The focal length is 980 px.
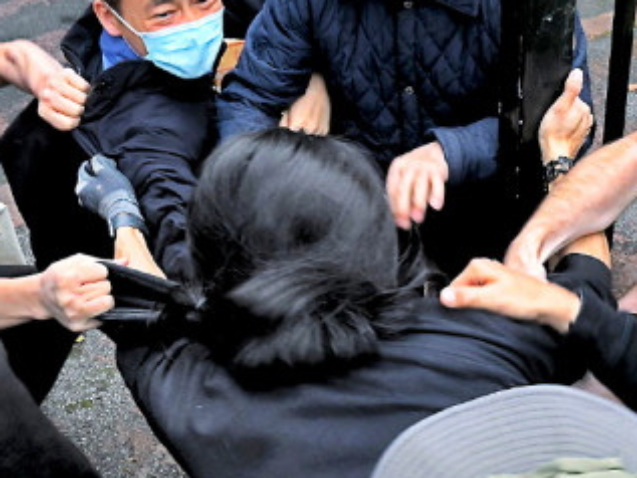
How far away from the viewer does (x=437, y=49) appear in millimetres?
2598

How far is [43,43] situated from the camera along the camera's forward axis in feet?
20.9

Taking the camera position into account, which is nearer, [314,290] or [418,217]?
[314,290]

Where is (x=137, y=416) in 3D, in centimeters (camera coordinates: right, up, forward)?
(-66, -66, 370)

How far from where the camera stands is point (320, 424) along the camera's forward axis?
1.60m

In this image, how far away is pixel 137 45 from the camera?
275 cm

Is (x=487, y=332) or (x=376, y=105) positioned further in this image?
(x=376, y=105)

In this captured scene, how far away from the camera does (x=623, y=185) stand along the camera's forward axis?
7.69 feet

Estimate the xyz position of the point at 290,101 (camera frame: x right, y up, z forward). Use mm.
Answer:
(-73, 383, 2763)

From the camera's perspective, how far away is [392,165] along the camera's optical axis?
7.81ft

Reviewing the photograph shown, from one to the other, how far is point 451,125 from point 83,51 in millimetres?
1067

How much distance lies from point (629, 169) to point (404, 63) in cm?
67

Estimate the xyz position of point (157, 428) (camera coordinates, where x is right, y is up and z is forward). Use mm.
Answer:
(-286, -343, 1794)

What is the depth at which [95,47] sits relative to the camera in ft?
9.48

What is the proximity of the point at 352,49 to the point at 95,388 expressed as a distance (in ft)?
6.08

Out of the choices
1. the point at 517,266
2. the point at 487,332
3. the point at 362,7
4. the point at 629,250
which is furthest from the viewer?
the point at 629,250

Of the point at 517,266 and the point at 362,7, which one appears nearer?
the point at 517,266

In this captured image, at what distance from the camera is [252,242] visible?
5.53 ft

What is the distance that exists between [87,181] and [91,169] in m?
0.05

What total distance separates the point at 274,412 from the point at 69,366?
8.17ft

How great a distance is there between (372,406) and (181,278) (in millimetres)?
772

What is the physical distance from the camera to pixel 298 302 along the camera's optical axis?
62.5 inches

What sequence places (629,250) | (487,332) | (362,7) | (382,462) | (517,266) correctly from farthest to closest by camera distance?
(629,250) > (362,7) > (517,266) > (487,332) > (382,462)
